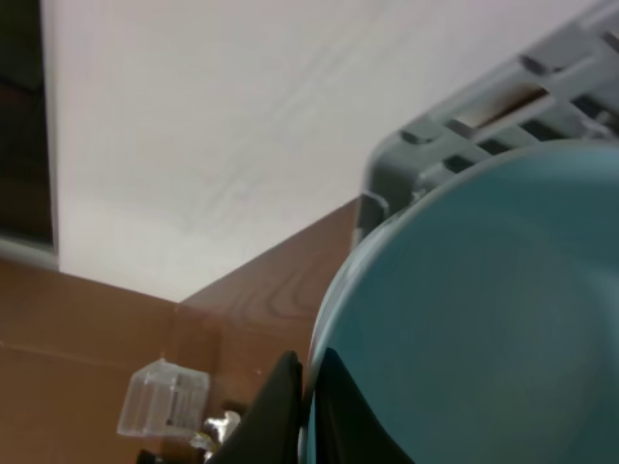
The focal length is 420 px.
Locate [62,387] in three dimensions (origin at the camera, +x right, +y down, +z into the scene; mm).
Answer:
(-659, 415, 1091)

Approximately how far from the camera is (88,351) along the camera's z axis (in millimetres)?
1151

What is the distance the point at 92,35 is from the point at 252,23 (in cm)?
14.3

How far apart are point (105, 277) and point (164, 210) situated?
0.632 meters

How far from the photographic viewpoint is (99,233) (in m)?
0.817

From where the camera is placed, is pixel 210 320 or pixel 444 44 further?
pixel 210 320

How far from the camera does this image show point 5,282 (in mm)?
1105

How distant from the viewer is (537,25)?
0.883 ft

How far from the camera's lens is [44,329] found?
1115 mm

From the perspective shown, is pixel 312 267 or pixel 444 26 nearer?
pixel 444 26

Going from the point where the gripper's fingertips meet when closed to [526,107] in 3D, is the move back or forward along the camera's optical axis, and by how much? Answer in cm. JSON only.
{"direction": "forward", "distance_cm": 15.6}

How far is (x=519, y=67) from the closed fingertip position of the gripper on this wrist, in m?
0.210

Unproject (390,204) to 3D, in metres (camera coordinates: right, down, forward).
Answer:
(0.062, -0.021, 0.325)

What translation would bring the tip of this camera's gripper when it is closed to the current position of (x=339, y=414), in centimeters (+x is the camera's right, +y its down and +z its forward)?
(0.7, -0.7, -3.1)

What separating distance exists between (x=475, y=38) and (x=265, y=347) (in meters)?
0.488

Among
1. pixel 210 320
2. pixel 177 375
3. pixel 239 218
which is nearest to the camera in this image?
pixel 239 218

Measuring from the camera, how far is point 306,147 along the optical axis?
0.435 metres

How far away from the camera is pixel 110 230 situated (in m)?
0.782

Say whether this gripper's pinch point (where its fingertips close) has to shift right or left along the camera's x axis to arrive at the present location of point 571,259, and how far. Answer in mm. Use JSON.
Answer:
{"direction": "right", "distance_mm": 74}

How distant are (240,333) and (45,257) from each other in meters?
0.773

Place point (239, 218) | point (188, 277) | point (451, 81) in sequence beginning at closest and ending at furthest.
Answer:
1. point (451, 81)
2. point (239, 218)
3. point (188, 277)

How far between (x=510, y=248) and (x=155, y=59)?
34.0 centimetres

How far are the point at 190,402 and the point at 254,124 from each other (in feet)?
1.862

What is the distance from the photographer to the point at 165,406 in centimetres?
73.5

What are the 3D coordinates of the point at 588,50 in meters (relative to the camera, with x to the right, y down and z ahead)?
(0.134, -0.087, 0.203)

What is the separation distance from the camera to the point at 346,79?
1.110ft

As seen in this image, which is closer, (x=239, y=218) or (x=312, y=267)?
(x=312, y=267)
